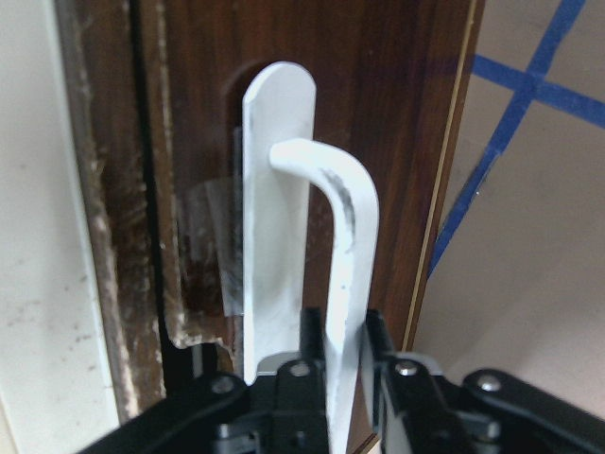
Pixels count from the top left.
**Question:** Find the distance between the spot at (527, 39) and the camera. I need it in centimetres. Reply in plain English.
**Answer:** 21.6 centimeters, roughly.

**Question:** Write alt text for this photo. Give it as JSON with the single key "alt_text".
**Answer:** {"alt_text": "Close-up from a gripper camera of black gripper fingers at a white handle on a dark brown wooden panel, with blue lines on the floor to the right."}

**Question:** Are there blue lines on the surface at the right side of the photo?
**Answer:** Yes, blue lines cross each other there.

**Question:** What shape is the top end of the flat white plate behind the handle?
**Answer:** Rounded

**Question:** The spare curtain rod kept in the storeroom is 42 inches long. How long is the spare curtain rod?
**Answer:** 42 inches

